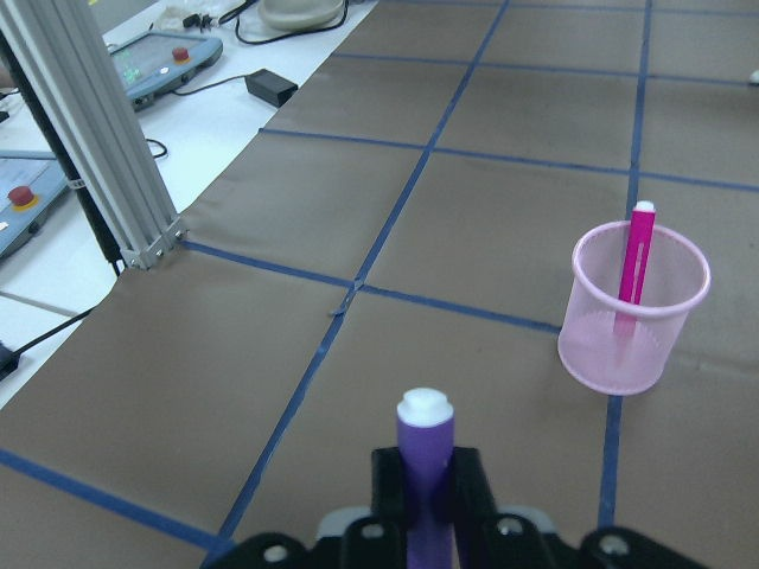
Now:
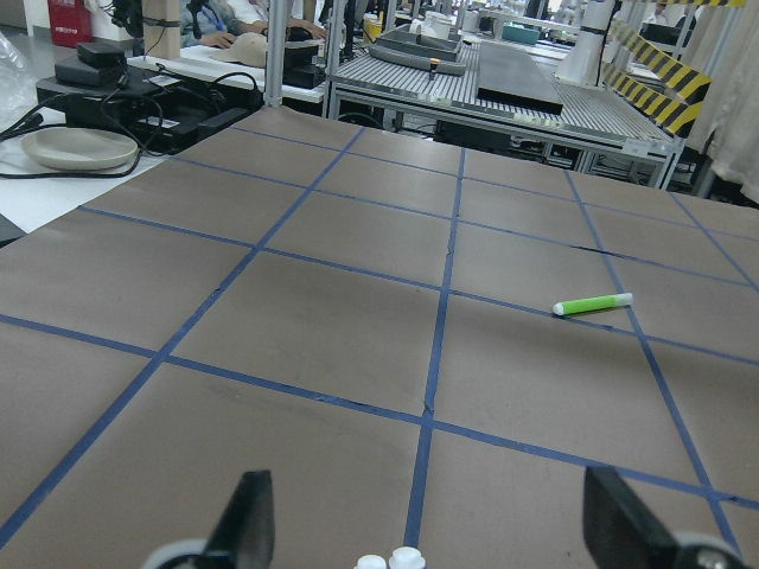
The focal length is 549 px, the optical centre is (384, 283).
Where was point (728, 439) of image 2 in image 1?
out of view
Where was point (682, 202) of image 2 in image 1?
out of view
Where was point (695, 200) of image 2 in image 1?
out of view
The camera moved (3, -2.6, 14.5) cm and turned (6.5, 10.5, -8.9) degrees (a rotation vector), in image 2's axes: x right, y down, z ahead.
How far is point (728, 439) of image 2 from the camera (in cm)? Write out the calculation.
Match in image 1: out of view, so can't triangulate
Estimated depth ≈ 53.3 cm
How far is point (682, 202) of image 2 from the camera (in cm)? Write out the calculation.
Match in image 1: out of view, so can't triangulate
Estimated depth ≈ 113.1 cm
